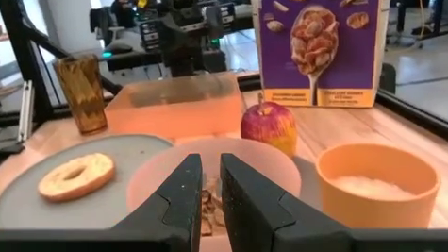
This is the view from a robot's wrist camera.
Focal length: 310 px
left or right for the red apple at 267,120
Right

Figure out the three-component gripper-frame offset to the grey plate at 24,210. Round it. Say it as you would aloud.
Left nine inches, down eight inches and forward nine inches

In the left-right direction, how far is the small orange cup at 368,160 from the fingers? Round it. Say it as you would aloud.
Right six inches

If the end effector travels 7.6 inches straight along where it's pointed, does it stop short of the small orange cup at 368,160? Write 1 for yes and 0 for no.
0

